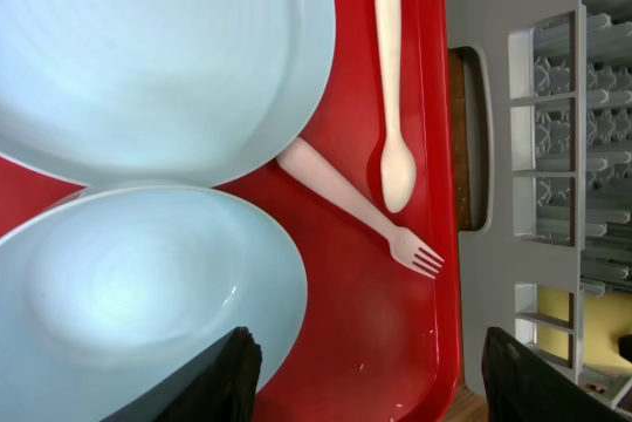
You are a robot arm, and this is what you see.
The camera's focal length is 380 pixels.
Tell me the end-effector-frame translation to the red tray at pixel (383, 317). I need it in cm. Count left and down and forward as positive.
-0.9, 12.3, 15.1
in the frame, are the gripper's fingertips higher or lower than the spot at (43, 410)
higher
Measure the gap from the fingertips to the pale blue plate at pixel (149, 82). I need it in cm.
16.3
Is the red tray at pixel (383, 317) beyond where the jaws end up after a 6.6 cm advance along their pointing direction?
yep
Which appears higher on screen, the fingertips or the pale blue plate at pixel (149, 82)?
the pale blue plate at pixel (149, 82)
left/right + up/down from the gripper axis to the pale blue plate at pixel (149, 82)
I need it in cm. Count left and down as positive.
10.4, -4.9
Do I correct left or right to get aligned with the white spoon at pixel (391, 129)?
right
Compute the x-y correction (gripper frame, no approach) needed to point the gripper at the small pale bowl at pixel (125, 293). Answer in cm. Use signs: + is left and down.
11.5, 4.0
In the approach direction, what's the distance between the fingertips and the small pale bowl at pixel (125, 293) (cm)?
7.2
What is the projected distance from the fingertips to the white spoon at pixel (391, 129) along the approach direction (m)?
0.194
